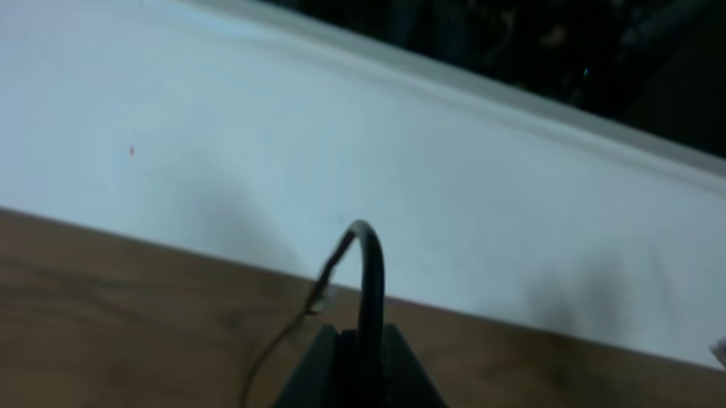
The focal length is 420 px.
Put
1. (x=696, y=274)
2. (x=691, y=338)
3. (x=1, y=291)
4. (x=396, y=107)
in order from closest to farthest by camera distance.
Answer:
(x=396, y=107) → (x=1, y=291) → (x=696, y=274) → (x=691, y=338)

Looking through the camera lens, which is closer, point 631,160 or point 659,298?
point 631,160

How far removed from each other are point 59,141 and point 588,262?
0.756 m

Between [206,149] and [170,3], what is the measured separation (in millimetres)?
171

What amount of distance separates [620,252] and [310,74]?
0.520 meters

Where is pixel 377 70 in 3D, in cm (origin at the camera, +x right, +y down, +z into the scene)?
(1.5, -14.3, 44.8)

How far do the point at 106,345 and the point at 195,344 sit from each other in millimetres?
103

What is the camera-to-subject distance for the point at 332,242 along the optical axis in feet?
2.048

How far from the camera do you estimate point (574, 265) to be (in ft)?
2.122

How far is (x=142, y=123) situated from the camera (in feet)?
1.627

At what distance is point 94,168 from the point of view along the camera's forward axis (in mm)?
543

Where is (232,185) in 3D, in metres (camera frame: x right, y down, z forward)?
(-0.174, -0.025, 0.556)

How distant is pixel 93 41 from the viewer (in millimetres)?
432

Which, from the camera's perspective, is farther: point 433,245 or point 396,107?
point 433,245

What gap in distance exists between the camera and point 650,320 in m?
0.738

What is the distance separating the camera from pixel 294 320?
2.033 ft

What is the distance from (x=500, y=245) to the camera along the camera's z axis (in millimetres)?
620

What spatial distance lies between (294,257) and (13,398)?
1.183 ft

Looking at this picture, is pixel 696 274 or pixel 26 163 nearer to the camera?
pixel 26 163

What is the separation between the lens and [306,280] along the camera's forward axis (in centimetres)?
67.7

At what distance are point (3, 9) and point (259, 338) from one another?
1.552ft

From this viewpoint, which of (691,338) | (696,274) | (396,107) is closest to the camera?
(396,107)

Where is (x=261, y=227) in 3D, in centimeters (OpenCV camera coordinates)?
(-14.8, 3.4, 60.7)
